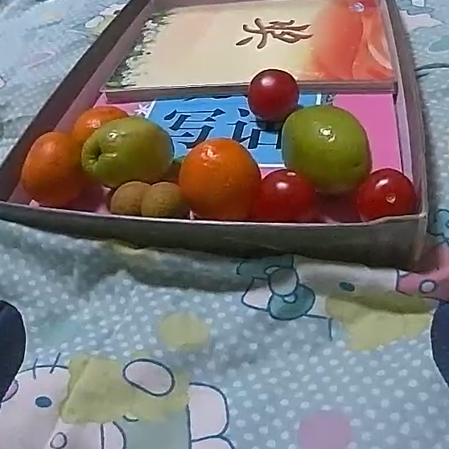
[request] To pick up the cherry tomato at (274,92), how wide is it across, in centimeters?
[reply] 3.1 centimeters
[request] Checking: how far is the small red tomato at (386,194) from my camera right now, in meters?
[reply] 0.208 meters
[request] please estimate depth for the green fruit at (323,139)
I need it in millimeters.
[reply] 223 millimeters
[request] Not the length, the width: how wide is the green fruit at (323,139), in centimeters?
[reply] 4.1 centimeters
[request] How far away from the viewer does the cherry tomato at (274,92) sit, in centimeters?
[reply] 29.0 centimeters
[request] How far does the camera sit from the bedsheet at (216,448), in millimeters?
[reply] 171 millimeters
